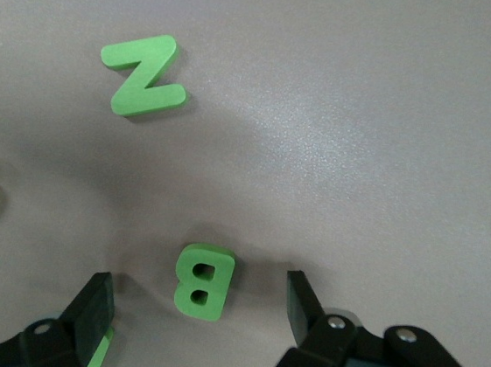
Input: If y coordinates were measured upward from the bottom edge of the photo, which of the green Z-shaped letter at 151,56 or the small green letter at 206,266 would have the larger y?
Output: the green Z-shaped letter
Input: Which way, left or right, is the wrong direction to pan the camera to centre the green Z-shaped letter at 151,56?
Output: right
Input: If you faced the camera, which of your ears, left or right, would be farther from the green Z-shaped letter at 151,56?
Output: left
